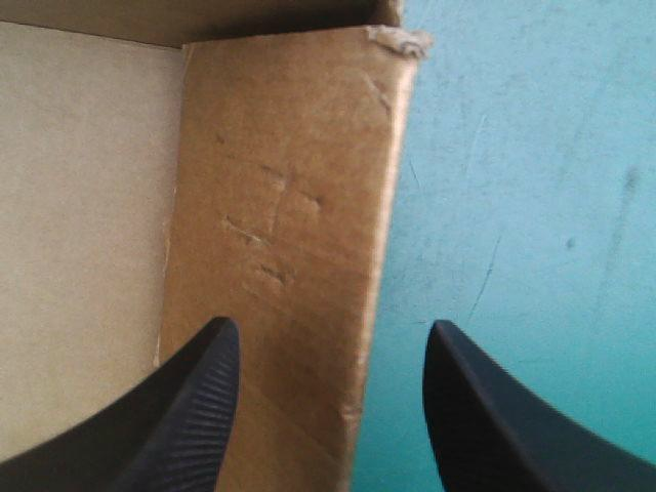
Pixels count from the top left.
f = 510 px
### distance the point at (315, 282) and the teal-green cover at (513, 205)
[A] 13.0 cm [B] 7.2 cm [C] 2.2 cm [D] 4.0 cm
A

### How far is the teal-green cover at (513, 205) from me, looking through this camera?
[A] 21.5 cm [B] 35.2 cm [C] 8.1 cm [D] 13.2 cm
A

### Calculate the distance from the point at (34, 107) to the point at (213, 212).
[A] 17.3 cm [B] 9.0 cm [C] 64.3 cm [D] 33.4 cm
B

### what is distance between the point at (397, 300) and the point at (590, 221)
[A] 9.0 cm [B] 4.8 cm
A

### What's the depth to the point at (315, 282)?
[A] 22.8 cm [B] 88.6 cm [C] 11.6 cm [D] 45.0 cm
C

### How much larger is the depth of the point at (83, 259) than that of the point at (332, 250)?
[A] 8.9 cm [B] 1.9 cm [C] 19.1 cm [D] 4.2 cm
A

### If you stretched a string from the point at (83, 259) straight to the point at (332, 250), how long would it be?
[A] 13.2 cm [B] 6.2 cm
A

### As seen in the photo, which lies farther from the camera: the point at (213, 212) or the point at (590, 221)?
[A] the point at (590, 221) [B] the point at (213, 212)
A

